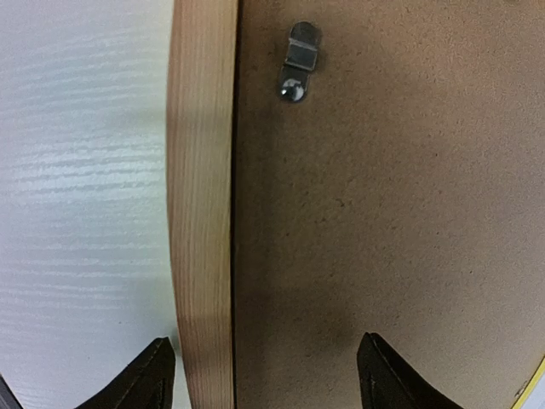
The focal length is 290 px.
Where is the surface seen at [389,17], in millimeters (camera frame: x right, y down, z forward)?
(43, -65, 81)

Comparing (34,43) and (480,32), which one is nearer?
(34,43)

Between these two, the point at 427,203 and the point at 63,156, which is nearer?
the point at 63,156

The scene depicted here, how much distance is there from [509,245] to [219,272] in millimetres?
142

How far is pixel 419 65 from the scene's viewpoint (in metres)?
0.088

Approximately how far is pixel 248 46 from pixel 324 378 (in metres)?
0.132

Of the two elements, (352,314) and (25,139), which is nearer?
(25,139)

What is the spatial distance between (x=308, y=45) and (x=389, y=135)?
0.041 m

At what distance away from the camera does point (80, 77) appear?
0.069 meters

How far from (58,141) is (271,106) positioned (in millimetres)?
66

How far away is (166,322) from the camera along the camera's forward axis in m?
0.094

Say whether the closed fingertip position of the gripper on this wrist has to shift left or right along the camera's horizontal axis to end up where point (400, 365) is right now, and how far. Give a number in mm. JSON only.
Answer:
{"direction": "right", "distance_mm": 39}

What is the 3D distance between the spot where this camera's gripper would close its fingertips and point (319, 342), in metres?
0.026

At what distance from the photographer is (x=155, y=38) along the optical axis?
0.232 feet

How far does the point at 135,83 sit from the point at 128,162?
0.023 metres

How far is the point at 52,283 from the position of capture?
0.269 feet

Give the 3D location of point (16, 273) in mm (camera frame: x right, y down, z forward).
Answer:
(-92, 25, 78)

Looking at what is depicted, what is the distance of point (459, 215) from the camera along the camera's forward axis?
4.21 inches

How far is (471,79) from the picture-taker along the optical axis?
9.3cm

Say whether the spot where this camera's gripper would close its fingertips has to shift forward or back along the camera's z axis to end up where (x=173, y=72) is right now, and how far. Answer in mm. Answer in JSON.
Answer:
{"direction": "back", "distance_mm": 24}

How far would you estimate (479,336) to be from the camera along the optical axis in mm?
125

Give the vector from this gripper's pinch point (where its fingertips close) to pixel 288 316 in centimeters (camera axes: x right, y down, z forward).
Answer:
(0.9, -1.1, 0.9)

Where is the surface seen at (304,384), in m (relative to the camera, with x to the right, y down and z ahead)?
(0.017, 0.079, 0.112)

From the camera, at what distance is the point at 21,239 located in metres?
0.076

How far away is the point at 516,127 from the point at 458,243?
61mm
